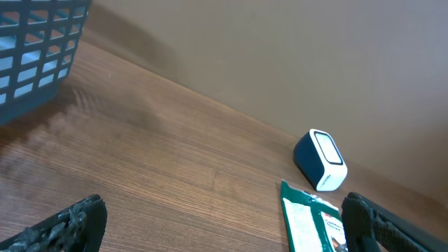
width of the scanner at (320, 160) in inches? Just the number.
5.3

